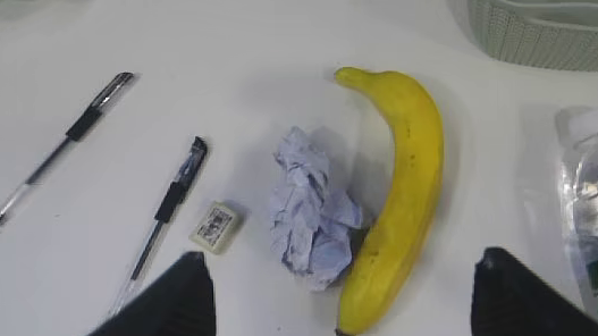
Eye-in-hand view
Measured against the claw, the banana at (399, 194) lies right.
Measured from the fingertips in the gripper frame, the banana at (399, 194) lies 4.3 cm to the right, 10.4 cm down and 21.7 cm forward.
